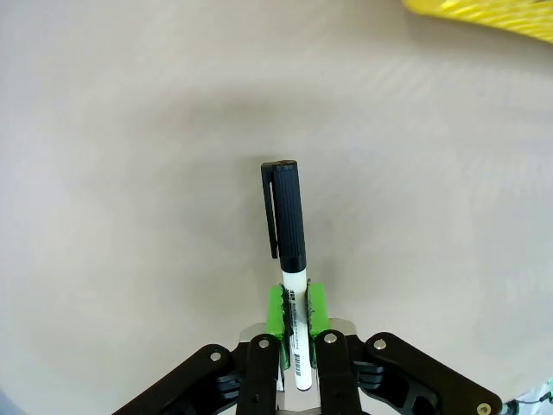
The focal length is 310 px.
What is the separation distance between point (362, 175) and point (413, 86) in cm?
6.0

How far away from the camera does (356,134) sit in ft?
0.536

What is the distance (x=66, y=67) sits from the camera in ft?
0.473

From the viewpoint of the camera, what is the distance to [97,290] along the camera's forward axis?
189 millimetres

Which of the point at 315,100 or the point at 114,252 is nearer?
the point at 315,100

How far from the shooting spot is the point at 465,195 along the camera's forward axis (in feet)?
0.575

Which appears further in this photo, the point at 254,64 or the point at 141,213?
the point at 141,213

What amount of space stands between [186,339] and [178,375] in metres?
0.123

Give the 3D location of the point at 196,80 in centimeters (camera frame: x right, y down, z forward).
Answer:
(-4.5, -7.5, 15.2)

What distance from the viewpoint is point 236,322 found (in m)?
0.198

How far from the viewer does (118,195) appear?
170 mm

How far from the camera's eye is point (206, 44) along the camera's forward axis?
5.76 inches

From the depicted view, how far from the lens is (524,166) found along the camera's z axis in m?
0.170

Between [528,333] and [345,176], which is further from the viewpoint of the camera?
[528,333]

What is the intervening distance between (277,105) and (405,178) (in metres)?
0.084

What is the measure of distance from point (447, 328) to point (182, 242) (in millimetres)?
201

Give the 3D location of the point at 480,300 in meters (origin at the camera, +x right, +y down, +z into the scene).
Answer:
(0.154, 0.061, 0.200)
